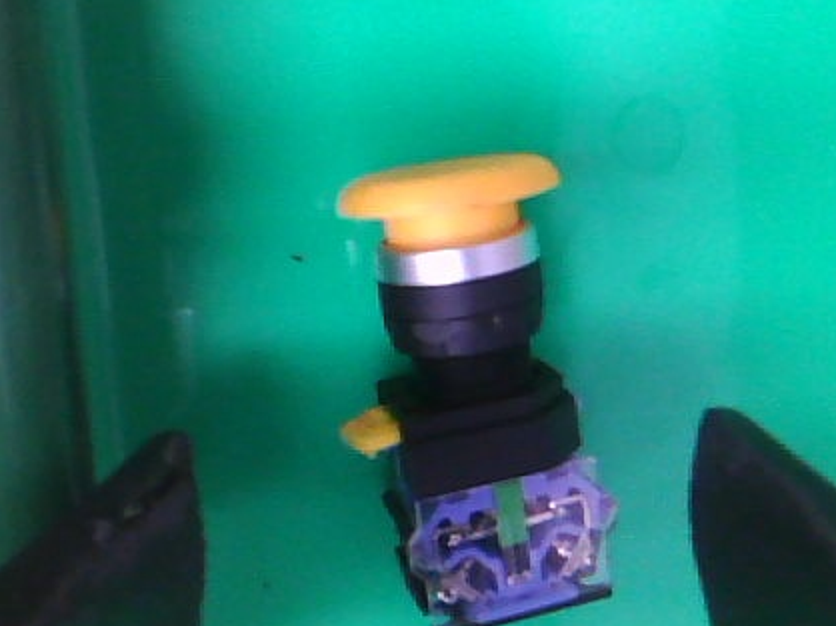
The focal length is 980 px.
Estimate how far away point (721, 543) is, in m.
0.109
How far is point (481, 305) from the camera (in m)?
0.134
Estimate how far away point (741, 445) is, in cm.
10.4
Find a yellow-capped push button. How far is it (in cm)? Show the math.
Position in the image: (455, 203)
Edge pixels: (358, 218), (550, 189)
Apparent size = sqrt((550 - 358)^2 + (218 - 189)^2) = 194 px
Physical size: about 2.9 cm
Distance from the camera = focal length * physical size / apparent size = 980 * 2.9 / 194 = 14.6 cm
